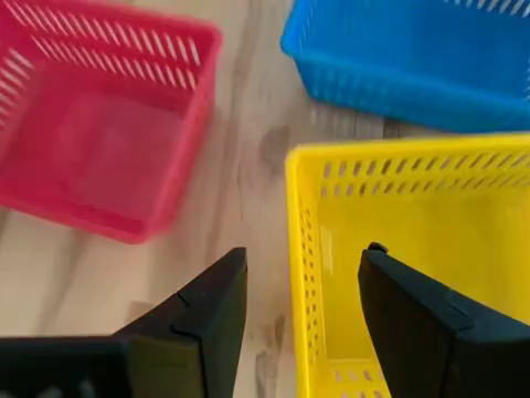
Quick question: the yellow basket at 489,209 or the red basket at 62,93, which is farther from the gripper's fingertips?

The red basket

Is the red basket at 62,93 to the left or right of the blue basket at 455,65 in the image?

Left

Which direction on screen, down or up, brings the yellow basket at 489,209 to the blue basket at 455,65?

Up

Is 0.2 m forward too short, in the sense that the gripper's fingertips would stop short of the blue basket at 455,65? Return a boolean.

False

